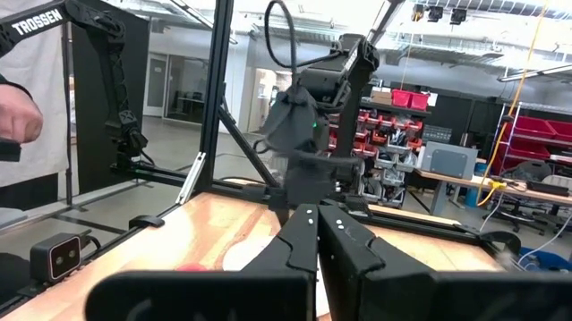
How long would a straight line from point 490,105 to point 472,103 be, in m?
0.242 m
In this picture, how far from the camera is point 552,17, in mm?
3428 mm
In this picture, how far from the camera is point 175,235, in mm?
529 mm
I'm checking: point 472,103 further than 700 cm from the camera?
no
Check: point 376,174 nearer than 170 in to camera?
yes
